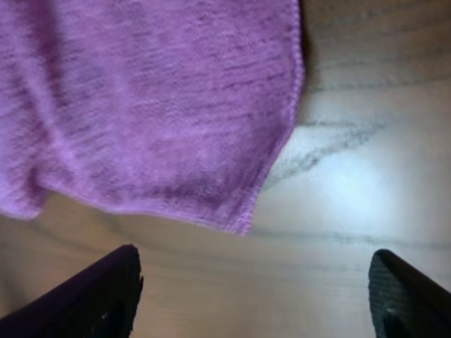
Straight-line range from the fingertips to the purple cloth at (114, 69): 124mm.
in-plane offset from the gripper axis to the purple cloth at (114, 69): Left: 69mm and up: 38mm.
